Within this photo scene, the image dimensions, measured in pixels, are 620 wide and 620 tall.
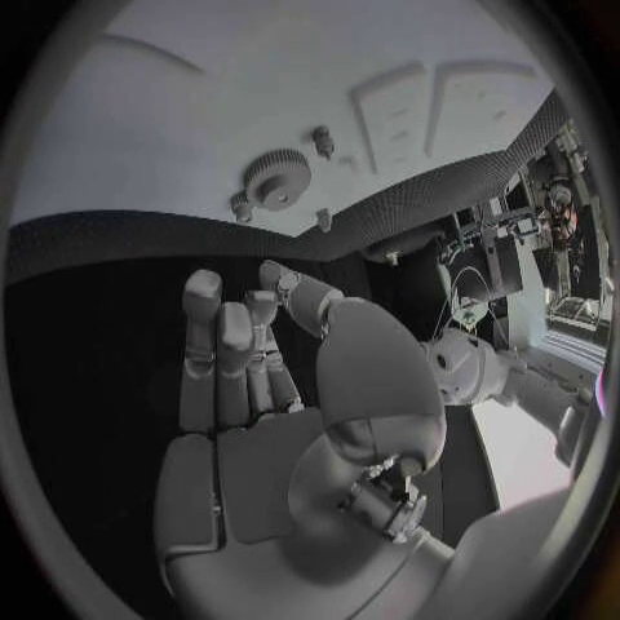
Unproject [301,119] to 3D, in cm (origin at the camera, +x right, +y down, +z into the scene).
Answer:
(-0.2, -10.1, 8.9)

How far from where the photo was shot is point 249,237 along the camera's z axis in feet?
0.819

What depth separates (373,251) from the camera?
1227 mm

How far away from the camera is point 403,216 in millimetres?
369

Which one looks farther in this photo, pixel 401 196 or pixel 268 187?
pixel 401 196

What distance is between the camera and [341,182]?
0.180 m

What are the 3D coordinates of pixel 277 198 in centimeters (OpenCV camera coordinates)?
(-2.4, -7.7, 13.8)

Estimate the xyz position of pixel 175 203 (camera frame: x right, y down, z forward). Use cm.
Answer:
(-11.1, -7.3, 11.3)

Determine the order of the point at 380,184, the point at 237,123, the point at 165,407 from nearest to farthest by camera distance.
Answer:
1. the point at 237,123
2. the point at 380,184
3. the point at 165,407

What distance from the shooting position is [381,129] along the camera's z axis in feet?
0.329

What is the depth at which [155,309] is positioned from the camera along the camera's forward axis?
1.221ft

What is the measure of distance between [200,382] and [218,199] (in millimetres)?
130

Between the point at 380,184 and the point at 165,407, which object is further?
the point at 165,407

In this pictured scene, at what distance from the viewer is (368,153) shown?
0.442 ft

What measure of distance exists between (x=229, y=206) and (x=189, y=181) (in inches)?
2.13

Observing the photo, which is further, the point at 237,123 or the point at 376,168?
the point at 376,168

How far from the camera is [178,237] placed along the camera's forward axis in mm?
164

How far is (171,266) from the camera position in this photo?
422 millimetres

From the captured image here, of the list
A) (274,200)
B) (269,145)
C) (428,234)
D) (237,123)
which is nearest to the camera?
(237,123)

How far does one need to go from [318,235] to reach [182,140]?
0.307m

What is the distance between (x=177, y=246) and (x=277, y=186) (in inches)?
5.85

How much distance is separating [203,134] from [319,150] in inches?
3.09

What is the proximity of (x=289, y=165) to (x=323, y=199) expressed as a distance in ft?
0.331
